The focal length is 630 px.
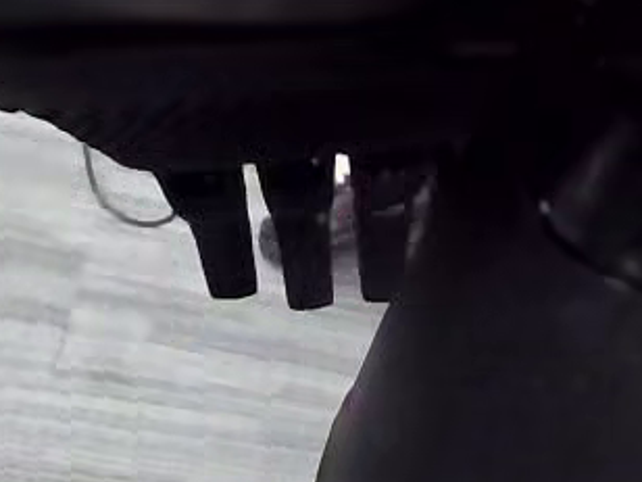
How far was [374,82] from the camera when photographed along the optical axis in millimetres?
65

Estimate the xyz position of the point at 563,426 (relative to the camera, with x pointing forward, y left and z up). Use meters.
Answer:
(0.061, -0.025, -0.019)

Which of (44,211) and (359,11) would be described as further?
(44,211)

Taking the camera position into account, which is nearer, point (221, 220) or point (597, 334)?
point (597, 334)

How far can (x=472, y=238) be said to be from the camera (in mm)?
63

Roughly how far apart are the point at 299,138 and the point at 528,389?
0.126 feet

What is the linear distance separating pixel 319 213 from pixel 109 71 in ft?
0.26

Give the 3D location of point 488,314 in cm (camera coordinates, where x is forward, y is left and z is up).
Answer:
(6.2, -1.7, -0.7)

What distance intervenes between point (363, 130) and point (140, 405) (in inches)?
24.25

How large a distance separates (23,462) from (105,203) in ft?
1.08

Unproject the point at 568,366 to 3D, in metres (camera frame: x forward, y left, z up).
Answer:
(0.059, -0.024, -0.012)

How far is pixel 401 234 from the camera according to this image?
11.8 cm

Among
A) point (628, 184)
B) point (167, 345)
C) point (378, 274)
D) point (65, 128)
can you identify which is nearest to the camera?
point (628, 184)

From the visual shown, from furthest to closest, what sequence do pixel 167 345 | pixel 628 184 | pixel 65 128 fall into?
pixel 167 345 → pixel 65 128 → pixel 628 184

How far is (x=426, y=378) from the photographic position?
0.07m

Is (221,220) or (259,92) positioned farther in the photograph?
(221,220)

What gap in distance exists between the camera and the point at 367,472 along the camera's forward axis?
0.262ft

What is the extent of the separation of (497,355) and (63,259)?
72.5 centimetres

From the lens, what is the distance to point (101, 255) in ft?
2.42

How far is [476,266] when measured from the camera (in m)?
0.06

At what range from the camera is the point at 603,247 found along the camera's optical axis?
0.174ft

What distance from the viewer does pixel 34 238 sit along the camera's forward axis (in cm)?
72.9

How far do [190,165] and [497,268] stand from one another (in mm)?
43
